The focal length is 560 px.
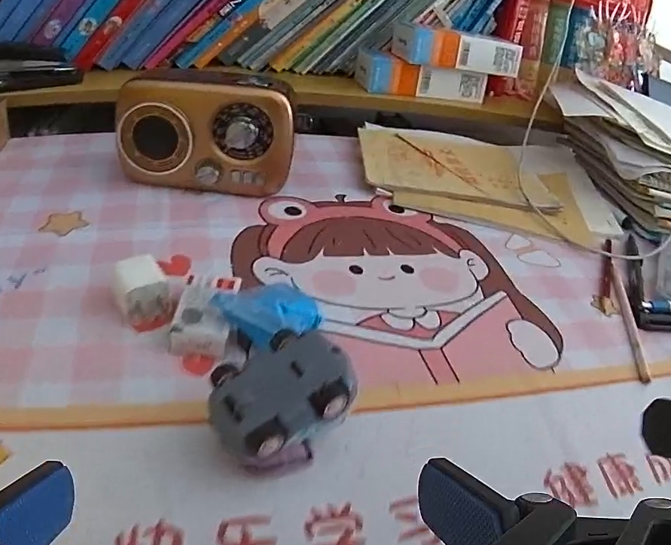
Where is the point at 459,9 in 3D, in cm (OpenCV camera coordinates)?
(15.6, -31.6, 61.4)

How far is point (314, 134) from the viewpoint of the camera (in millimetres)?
588

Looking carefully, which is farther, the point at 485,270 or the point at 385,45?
the point at 385,45

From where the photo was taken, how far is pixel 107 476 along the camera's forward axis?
0.214m

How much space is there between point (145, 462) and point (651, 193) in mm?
495

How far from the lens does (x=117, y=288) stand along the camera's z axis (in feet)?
0.958

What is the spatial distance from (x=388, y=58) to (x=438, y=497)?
1.770ft

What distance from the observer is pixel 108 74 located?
559 mm

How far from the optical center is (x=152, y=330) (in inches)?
11.59

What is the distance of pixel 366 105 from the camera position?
0.591 m

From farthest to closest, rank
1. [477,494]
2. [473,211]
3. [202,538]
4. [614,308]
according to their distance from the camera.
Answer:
1. [473,211]
2. [614,308]
3. [202,538]
4. [477,494]

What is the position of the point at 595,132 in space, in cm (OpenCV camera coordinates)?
(27.6, -15.0, 53.5)

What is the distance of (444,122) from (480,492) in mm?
564

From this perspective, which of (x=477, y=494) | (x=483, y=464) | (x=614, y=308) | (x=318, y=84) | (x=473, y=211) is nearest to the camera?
(x=477, y=494)

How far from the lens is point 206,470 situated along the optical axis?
22.7 centimetres

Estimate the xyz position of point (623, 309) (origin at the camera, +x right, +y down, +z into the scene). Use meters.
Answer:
(0.218, 0.022, 0.385)

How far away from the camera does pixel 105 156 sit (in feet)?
1.543

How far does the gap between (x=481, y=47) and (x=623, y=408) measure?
17.09 inches

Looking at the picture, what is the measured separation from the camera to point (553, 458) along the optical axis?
0.263 metres

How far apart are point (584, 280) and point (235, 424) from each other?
1.041 feet

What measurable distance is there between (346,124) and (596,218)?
0.903 ft

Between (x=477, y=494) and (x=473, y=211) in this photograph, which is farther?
(x=473, y=211)

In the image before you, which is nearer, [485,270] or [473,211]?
[485,270]
